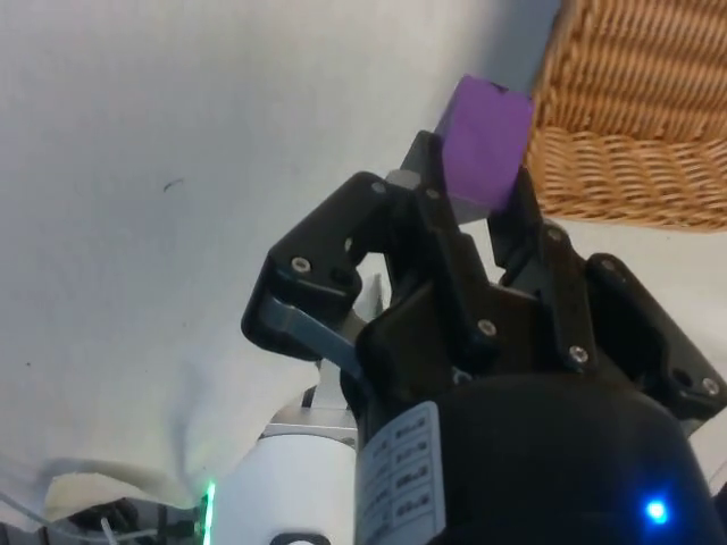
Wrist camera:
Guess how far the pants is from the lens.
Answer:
I'd need a view that shows the pants, and this one doesn't.
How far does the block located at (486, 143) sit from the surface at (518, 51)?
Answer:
20.7 cm
